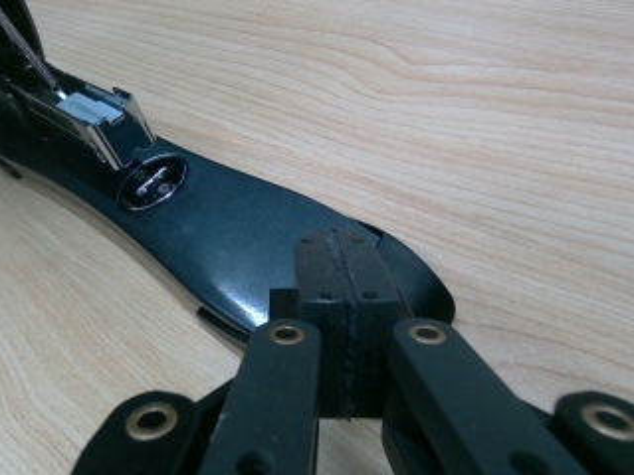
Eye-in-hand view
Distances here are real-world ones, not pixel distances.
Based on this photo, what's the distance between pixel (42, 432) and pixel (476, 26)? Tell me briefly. That's roughly 23.9 cm.
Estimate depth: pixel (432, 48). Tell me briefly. Pixel (432, 48) sits about 20.5 cm away.
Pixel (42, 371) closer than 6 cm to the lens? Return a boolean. False
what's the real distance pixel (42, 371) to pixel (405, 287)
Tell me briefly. Just about 11.4 cm.
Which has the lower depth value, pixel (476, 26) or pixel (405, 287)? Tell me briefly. It looks like pixel (405, 287) is nearer.
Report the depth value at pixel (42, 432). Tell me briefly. Approximately 11.8 cm.
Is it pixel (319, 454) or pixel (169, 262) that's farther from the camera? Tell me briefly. That's pixel (169, 262).
